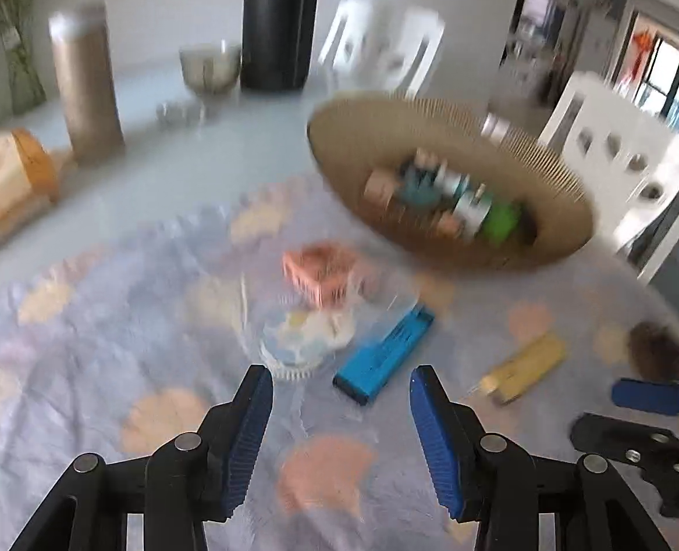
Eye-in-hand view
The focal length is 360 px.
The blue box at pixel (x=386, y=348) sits 21.1 centimetres from the camera.
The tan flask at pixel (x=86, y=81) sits 27.5 centimetres from the camera.
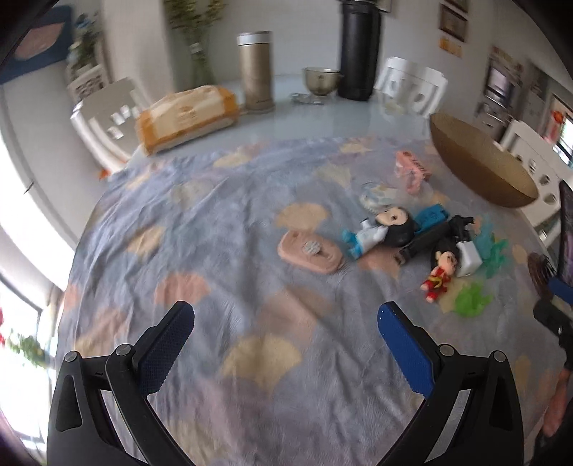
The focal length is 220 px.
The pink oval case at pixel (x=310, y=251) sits 19.0 centimetres from the camera.
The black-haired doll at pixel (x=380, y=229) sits 18.3 centimetres from the camera.
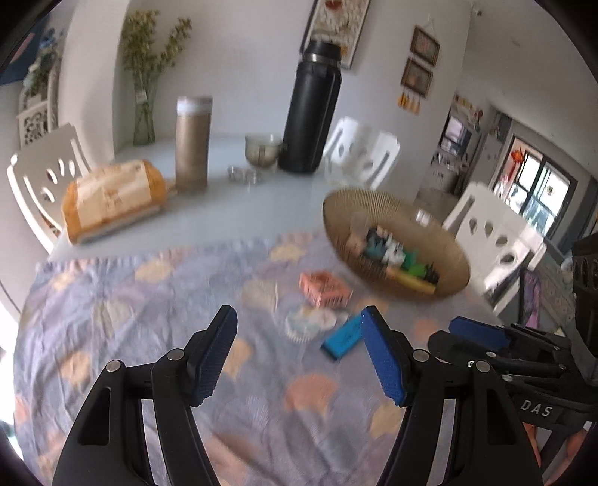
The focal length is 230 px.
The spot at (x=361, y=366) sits 22.3 centimetres from the camera.
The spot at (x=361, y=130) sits 80.2 centimetres from the camera.
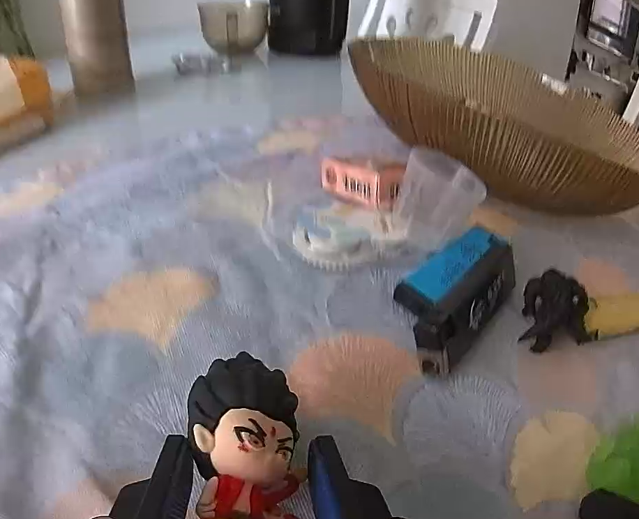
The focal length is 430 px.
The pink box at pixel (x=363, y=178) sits 22.5 centimetres from the camera.
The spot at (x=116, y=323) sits 16.5 centimetres from the camera.
